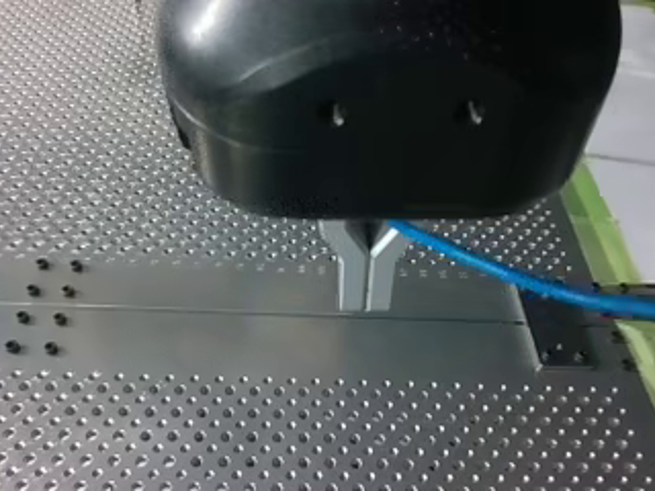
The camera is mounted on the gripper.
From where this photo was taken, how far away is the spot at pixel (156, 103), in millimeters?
About 753 mm.

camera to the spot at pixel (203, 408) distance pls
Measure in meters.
0.488 m or so.

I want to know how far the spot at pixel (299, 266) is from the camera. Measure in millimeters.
That's 599 mm.

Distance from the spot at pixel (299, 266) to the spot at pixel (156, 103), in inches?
Best guess: 12.0 in.

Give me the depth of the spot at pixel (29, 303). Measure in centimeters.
53.7 cm.

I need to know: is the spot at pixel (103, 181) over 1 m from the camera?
Nope.

